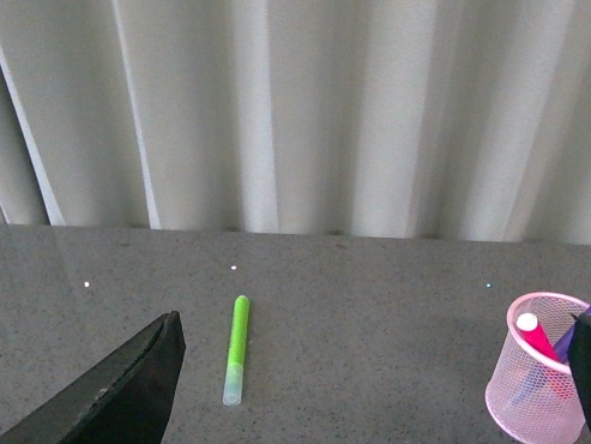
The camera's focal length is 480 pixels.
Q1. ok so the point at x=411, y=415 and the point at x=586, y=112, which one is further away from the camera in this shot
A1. The point at x=586, y=112

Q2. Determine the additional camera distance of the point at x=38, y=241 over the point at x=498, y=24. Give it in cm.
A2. Approximately 11.4 cm

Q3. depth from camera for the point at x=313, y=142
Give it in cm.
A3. Approximately 59.9 cm

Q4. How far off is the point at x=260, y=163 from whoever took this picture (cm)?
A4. Approximately 60.7 cm

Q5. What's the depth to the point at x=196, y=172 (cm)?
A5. Approximately 64.1 cm

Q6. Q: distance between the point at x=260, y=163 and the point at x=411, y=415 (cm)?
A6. Approximately 34.6 cm

